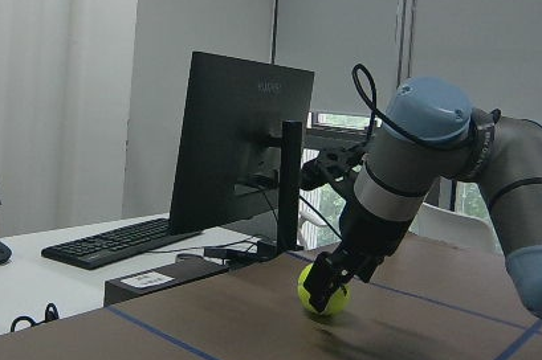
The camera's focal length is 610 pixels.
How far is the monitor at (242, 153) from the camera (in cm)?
118.6
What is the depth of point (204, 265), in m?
1.11
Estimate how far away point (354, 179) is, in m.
0.73
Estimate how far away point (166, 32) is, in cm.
253.9
